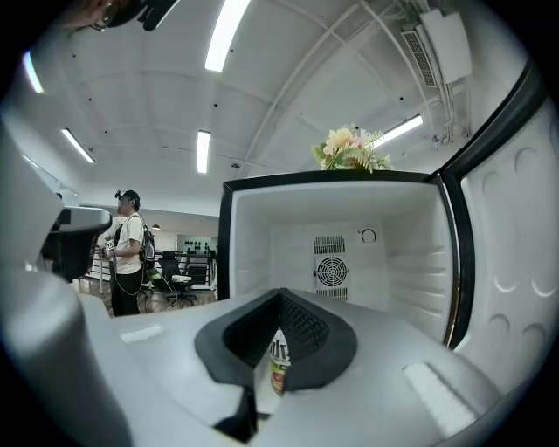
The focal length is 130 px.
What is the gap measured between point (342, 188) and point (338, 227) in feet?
0.706

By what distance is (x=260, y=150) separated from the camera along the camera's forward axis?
2.855 metres

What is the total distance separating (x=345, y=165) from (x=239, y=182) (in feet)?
0.572

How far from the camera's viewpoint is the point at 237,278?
7.08 inches

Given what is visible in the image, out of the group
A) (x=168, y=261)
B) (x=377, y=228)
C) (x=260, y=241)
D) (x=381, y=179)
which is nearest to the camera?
(x=381, y=179)

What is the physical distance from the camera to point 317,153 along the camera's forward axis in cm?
27.8

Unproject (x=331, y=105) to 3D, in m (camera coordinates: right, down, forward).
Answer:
(0.916, -2.105, 1.800)

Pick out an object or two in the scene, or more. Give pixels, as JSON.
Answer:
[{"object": "drink", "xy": [278, 367]}]

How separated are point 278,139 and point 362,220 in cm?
298.1

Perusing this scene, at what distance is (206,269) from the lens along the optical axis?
169.36 inches

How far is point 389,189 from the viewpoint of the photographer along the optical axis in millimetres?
173

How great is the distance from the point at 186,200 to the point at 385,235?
4463 mm

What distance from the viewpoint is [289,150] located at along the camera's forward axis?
301.4 centimetres

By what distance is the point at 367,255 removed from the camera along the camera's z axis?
1.105ft

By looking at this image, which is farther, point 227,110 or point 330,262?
point 227,110

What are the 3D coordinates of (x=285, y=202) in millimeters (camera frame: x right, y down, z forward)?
(9, -36, 228)

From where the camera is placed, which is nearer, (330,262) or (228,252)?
(228,252)

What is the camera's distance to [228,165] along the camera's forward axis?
3.512 m
